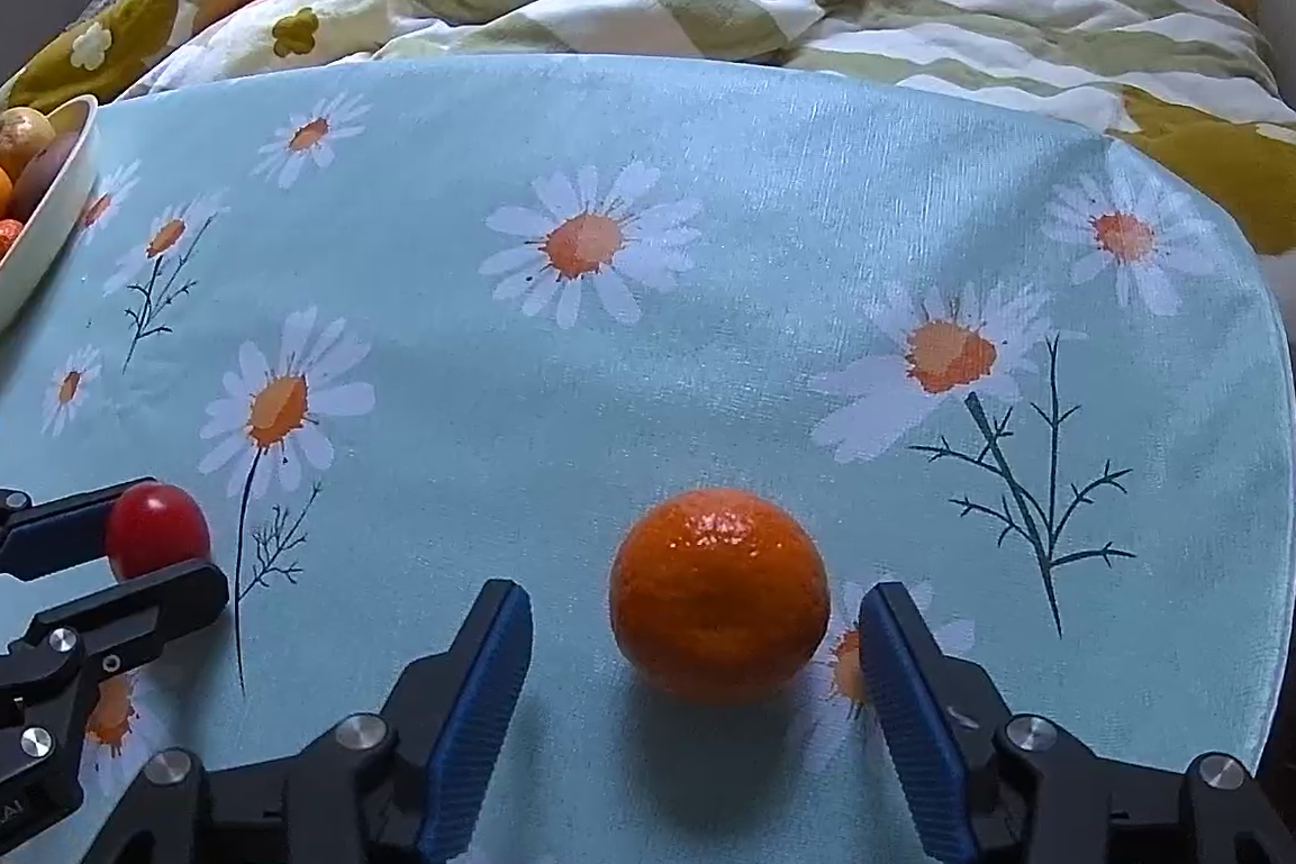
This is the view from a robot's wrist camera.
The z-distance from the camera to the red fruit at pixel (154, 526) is 12.7 cm.
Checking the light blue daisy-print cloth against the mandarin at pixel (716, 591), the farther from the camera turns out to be the light blue daisy-print cloth.
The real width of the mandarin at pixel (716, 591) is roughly 3.6 cm.
